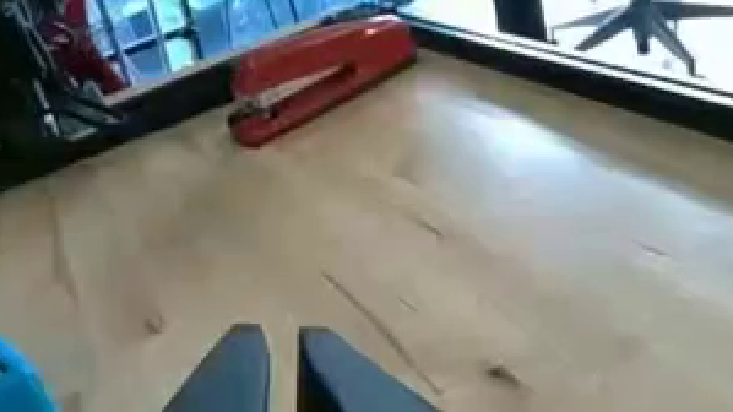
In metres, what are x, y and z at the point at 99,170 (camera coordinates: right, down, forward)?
(-0.234, -0.031, 0.672)

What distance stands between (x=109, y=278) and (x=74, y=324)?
4.9cm

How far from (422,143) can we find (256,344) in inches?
18.55

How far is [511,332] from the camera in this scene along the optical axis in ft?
1.205

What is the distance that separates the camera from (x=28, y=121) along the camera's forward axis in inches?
26.44

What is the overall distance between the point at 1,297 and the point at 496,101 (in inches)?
14.73

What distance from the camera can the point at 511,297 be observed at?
39.0cm

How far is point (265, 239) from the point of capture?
49.3 centimetres

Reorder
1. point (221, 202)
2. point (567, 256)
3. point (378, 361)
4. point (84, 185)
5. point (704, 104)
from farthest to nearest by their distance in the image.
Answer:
point (84, 185) > point (221, 202) > point (704, 104) > point (567, 256) > point (378, 361)

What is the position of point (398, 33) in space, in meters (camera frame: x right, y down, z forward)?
(0.024, -0.148, 0.706)

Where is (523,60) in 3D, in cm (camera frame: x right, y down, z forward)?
(11.4, -10.9, 63.3)

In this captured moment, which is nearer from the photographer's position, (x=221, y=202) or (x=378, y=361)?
(x=378, y=361)

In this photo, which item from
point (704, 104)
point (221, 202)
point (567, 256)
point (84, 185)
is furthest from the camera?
point (84, 185)

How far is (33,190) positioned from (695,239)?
516 mm

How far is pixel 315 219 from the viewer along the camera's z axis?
503 mm

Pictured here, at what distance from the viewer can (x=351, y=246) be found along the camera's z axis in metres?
0.462

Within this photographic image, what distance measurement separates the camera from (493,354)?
1.167 feet

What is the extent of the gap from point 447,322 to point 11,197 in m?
0.449

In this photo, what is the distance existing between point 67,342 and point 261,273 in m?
0.118

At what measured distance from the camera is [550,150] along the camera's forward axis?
516 millimetres

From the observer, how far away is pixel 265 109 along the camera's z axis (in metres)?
0.642

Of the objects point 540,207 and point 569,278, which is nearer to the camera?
point 569,278

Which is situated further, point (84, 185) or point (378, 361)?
point (84, 185)
